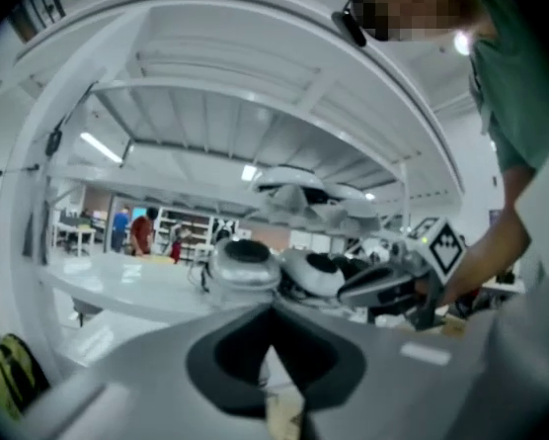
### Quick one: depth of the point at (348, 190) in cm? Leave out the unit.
71.6

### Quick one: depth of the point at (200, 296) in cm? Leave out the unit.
50.1

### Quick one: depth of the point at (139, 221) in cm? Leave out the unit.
178.2

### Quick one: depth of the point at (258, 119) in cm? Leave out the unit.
63.5

